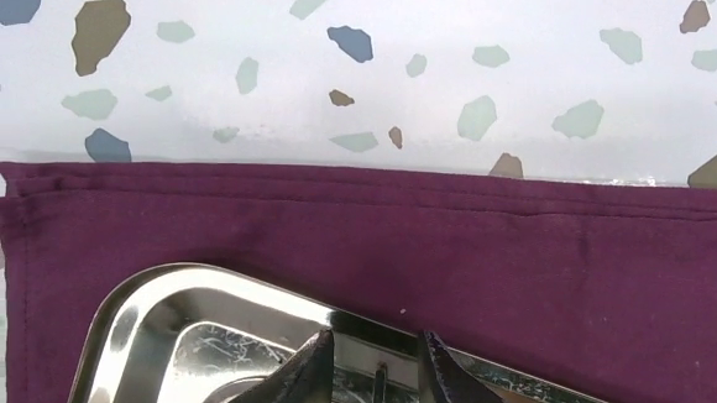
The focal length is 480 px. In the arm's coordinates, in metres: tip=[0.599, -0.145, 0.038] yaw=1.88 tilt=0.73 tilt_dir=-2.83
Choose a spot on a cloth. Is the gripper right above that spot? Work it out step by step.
Cloth: at (640, 298)
Where the gripper would land: (378, 325)
Gap right in the image ≈ 0.089 m
Gap up in the image ≈ 0.009 m
Image right, in the arm's axes = (cos(yaw), sin(yaw)) = (cos(1.88), sin(1.88)) = (-0.304, 0.953)
Image up, in the arm's axes = (-sin(yaw), cos(yaw)) = (-0.953, -0.304)
Move = gap right × image right + gap up × image up = 0.089 × (-0.304, 0.953) + 0.009 × (-0.953, -0.304) = (-0.036, 0.082) m
Target = tip + move = (0.599, -0.145) + (-0.036, 0.082) = (0.563, -0.063) m
Distance to move = √((-0.036)² + 0.082²) = 0.090 m
Lined up (within 0.02 m)? 0.090 ≥ 0.02, so no
